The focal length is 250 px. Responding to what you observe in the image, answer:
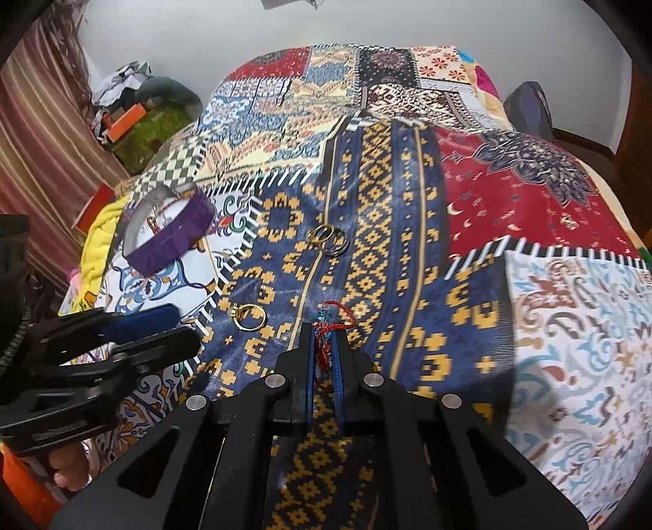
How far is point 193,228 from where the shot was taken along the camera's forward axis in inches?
8.02

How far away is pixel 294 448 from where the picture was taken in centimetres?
10.0

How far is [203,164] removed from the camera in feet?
0.860

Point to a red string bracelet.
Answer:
(332,322)

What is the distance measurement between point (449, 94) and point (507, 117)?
16.0 centimetres

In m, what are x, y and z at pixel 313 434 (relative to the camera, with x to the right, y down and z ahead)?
(-0.002, 0.081, 0.105)

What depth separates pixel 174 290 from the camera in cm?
18.4

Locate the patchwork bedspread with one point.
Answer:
(530, 196)

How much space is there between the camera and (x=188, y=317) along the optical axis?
16.5cm

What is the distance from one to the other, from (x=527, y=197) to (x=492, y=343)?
0.298 feet

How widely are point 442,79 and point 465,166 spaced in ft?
1.508

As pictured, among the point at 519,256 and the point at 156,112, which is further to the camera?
the point at 156,112

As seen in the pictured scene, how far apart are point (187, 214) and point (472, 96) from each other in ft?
1.908

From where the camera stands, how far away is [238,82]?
0.505m

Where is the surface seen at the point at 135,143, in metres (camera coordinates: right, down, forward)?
(-1.140, -0.787, 1.121)

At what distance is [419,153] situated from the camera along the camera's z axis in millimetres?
170

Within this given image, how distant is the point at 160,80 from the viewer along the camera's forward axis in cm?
97.9

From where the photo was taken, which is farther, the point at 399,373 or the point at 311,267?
the point at 311,267

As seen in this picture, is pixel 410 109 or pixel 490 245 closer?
pixel 490 245
